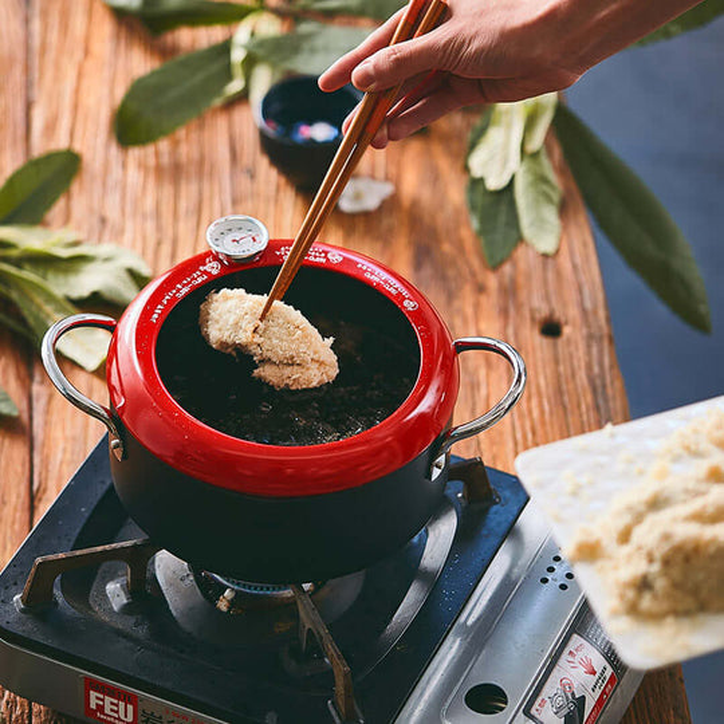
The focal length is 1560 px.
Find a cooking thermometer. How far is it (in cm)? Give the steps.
Position in the image: (237, 237)
Opposite edges: (207, 237), (268, 237)
Apparent size = 268 − 207 = 61 px
Physical size ≈ 4.0 cm
Distance from the camera = focal length × physical size / apparent size = 1560 × 4.0 / 61 = 102.3 cm
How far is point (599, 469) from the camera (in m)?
0.849
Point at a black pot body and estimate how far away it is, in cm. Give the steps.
Position in the image: (276, 519)
Opposite edges: (129, 514), (424, 524)
Apparent size = √((424 − 129)² + (524 − 514)²) = 295 px
Physical size ≈ 17.2 cm
Distance from the camera = focal length × physical size / apparent size = 1560 × 17.2 / 295 = 91.0 cm
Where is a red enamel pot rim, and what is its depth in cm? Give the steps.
Position in the image: (276, 460)
Opposite edges: (107, 382), (456, 396)
Apparent size = √((456 − 107)² + (396 − 382)²) = 349 px
Physical size ≈ 20.4 cm
Distance from the camera = focal length × physical size / apparent size = 1560 × 20.4 / 349 = 91.2 cm
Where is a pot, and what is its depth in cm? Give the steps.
Position in the image: (260, 477)
Opposite edges: (55, 385), (490, 425)
Apparent size = √((490 − 55)² + (425 − 385)²) = 437 px
Physical size ≈ 25.6 cm
Distance from the camera = focal length × physical size / apparent size = 1560 × 25.6 / 437 = 91.4 cm
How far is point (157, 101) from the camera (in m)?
1.399
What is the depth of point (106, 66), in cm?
147.4
